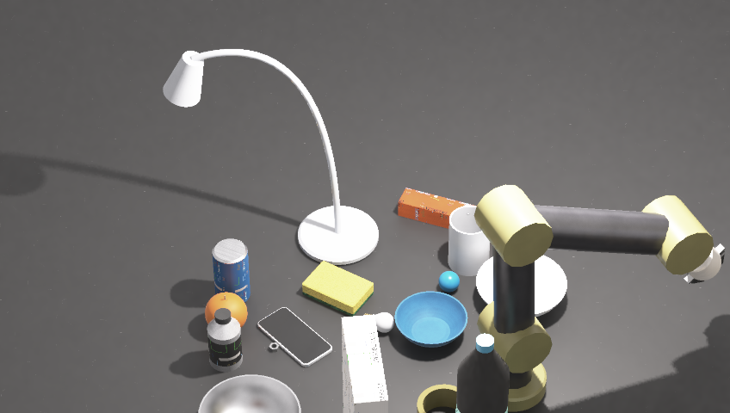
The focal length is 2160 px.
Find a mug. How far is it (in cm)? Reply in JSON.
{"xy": [467, 243], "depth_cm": 405.7}
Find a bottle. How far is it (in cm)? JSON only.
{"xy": [483, 379], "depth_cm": 358.7}
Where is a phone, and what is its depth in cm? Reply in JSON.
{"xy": [294, 336], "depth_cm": 399.3}
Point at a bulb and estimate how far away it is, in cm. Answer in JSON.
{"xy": [384, 322], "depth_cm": 398.5}
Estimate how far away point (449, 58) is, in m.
4.591
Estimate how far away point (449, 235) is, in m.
4.083
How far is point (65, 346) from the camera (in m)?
3.990
